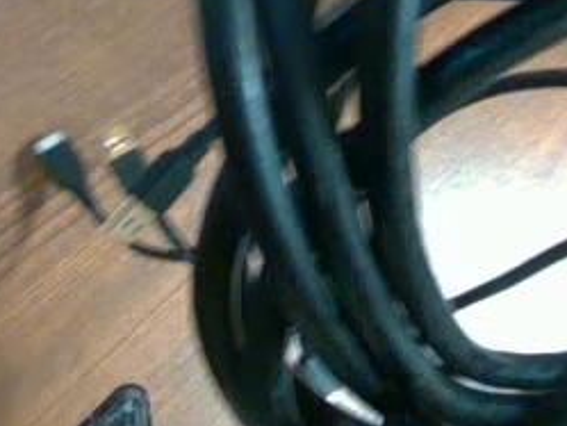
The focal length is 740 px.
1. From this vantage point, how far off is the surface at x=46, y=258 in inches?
16.2
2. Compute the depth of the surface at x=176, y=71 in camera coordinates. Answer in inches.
18.4
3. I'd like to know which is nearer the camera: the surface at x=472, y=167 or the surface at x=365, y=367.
surface at x=365, y=367
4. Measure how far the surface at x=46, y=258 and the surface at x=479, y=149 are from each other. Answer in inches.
12.4
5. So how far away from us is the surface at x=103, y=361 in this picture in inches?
16.1
